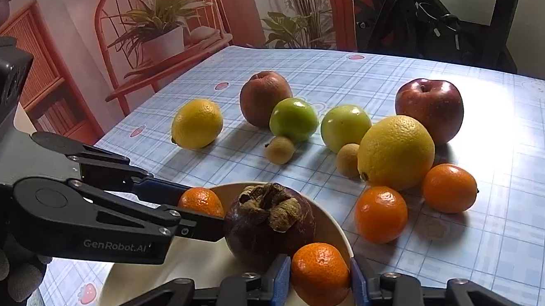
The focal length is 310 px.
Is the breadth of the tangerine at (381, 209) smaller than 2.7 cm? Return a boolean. false
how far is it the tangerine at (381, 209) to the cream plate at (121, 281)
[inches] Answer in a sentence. In the real scene, the tangerine at (381, 209) and the cream plate at (121, 281) are separated by 8.3 in, point to point.
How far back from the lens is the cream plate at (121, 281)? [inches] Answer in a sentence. From the viewpoint of this photo, the cream plate at (121, 281) is 8.1 in away.
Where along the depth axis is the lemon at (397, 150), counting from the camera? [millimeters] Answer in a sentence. The distance from the camera to the lemon at (397, 150) is 223 mm.
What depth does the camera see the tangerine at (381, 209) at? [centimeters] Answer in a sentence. The range from the camera to the tangerine at (381, 209) is 20.7 cm.
